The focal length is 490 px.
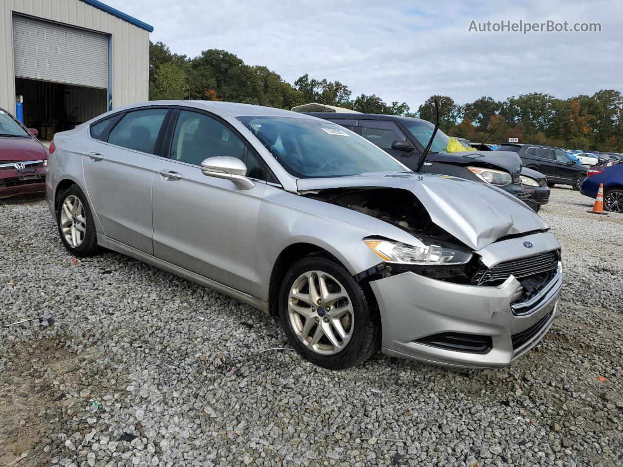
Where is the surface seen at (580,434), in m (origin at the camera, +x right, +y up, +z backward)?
(1.34, -1.00, -2.46)

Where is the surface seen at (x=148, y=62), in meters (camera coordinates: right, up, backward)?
(-6.33, 6.61, -18.91)

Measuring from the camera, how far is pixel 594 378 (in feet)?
10.0

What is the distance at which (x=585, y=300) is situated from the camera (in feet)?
14.8

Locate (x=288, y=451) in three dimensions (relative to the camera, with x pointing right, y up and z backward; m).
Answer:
(-0.11, -0.99, -2.23)

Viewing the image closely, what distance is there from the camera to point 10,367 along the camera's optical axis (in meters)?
2.76

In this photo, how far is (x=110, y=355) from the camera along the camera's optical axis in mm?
2950

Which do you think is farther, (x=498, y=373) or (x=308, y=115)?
(x=308, y=115)

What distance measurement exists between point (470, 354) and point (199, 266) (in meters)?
1.91

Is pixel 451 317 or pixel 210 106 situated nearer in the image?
pixel 451 317

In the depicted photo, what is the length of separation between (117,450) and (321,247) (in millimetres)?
1413

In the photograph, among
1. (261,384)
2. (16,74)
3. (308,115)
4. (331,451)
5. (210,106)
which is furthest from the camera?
(16,74)

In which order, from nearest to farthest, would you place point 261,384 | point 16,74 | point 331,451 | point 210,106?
point 331,451
point 261,384
point 210,106
point 16,74

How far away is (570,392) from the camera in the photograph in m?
2.86

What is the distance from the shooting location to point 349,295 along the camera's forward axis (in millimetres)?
2685

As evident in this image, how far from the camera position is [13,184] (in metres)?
7.16

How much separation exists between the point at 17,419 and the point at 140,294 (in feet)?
5.51

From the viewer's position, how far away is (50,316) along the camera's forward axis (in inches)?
135

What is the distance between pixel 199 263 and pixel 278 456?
165cm

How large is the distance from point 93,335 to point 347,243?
1.81 m

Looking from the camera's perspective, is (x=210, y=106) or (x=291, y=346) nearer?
(x=291, y=346)

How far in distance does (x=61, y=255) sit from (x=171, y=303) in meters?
1.69

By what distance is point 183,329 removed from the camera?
336cm
